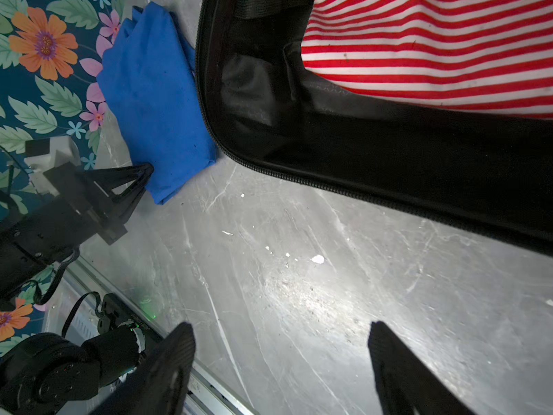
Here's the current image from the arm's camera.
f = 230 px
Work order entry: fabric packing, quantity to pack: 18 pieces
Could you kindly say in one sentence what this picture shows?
The picture shows robot grippers working around an open black case holding striped fabric, with a blue cloth nearby on a grey surface.
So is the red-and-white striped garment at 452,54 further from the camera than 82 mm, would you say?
Yep
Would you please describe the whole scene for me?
An open black case with a zippered edge sits on a grey, marble-look surface, with red-and-white striped fabric inside it. To the left, a black robotic gripper is at a folded blue cloth, next to a colourful floral pattern. Two dark gripper fingers reach in from the bottom edge.
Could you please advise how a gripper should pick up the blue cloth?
Pinch a fold gently, then lift slowly.
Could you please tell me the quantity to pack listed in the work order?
The work order lists 18 pieces to pack.
